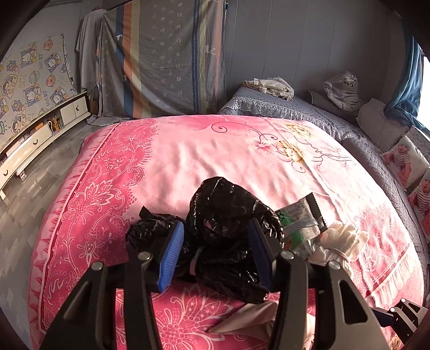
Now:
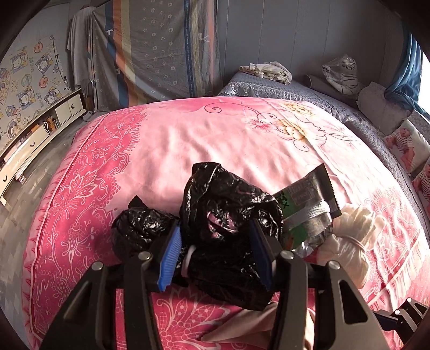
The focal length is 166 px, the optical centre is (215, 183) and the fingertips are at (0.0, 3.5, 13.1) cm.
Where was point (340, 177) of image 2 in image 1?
[332, 196]
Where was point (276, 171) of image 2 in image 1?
[275, 191]
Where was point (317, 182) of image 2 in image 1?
[307, 205]
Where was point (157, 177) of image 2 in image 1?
[170, 191]
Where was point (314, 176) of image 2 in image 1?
[305, 201]
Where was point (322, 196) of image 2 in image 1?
[312, 214]
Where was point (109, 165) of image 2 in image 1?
[124, 176]
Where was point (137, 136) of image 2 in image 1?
[149, 151]
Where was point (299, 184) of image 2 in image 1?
[292, 205]
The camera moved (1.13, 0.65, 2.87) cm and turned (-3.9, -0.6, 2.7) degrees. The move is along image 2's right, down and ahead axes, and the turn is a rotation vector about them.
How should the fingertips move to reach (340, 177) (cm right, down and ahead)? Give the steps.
Match in image 1: (332, 196)
Lens distortion: too large to triangulate
Depth: about 20.0 cm
Right of the camera: about 19.2 cm
Down from the camera: about -0.8 cm
From the fingertips = (right, down, depth) - fingertips = (19.2, -0.8, 20.0) - (0.0, 3.5, 13.1) = (19.2, -4.3, 6.9) cm
Is that point where the fingertips would close? no
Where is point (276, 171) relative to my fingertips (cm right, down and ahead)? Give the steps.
Match in image 1: (275, 191)
Lens distortion: small
Corrected for the turn = (275, 191) rotated by (3.9, 0.6, -2.7) degrees = (277, 177)
Disparity in y = 177 - 171 = 6 px, too small to triangulate
Depth: about 20.4 cm
Right of the camera: about 7.9 cm
Down from the camera: about -1.5 cm
From the fingertips = (right, down, depth) - fingertips = (7.9, -1.5, 20.4) - (0.0, 3.5, 13.1) = (7.9, -5.0, 7.3) cm
Is that point where the fingertips would close? no
